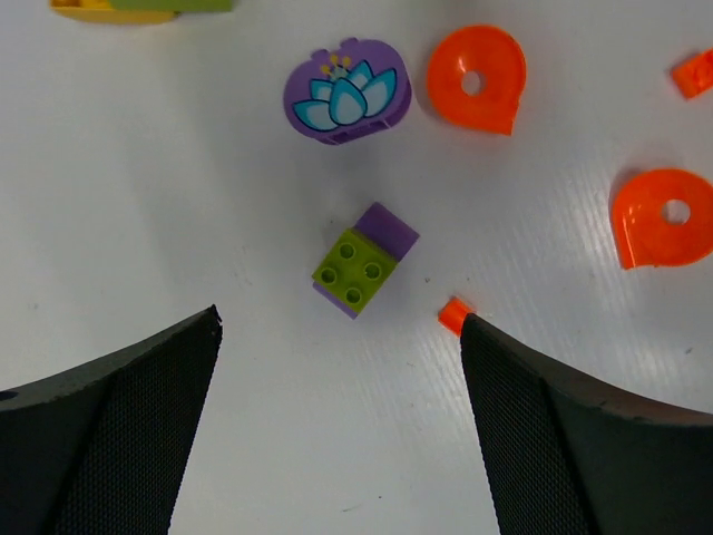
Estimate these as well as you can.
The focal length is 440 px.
Input: For someone behind the camera facing the same way, is the flat orange disc on their left-hand side?
Output: no
Input: If the flat orange disc were shoved sideways into the small square lime-green-on-purple brick at (364, 260), which side of the flat orange disc would take the hit, left or right, as the camera sees it?
Output: left
